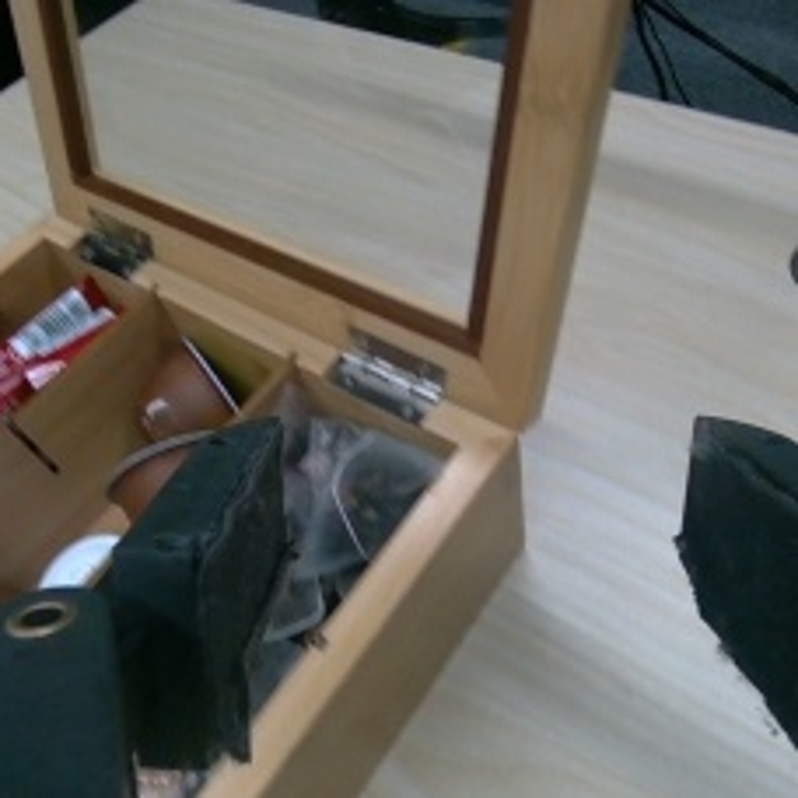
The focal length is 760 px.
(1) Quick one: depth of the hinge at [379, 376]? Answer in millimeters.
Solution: It's about 242 millimeters away.
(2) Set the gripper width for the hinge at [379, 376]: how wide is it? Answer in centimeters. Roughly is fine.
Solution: Best guess: 2 centimeters.
